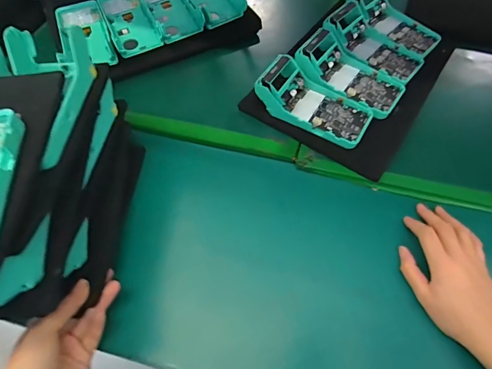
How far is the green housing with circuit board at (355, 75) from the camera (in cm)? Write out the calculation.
Edges: (303, 43), (393, 110)
Real span ≈ 17.6 cm
Span in pixels = √((393 − 303)² + (110 − 43)²) = 112 px
Focal length ≈ 340 px
Distance from the camera = focal length × real span ÷ span in pixels = 340 × 17.6 ÷ 112 = 53.4 cm
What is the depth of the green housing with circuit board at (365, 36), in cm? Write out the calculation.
Edges: (333, 12), (410, 79)
Real span ≈ 17.3 cm
Span in pixels = √((410 − 333)² + (79 − 12)²) = 102 px
Distance from the camera = focal length × real span ÷ span in pixels = 340 × 17.3 ÷ 102 = 57.7 cm
